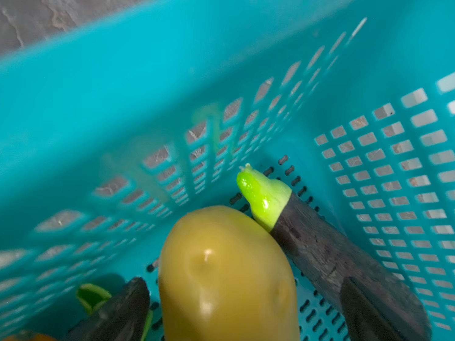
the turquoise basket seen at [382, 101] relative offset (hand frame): right: 73 millimeters, up: 72 millimeters, forward: 48 millimeters
